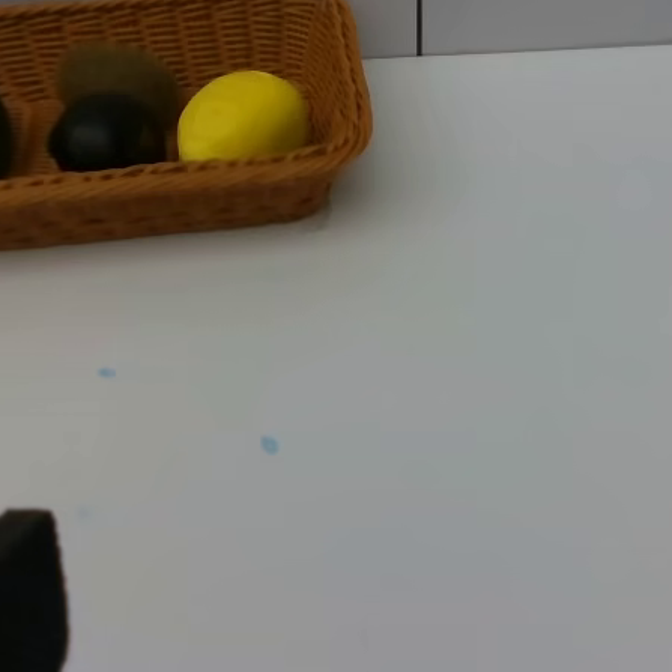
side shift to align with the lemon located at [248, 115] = Left: 8 centimeters
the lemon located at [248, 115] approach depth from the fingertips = 42 centimeters
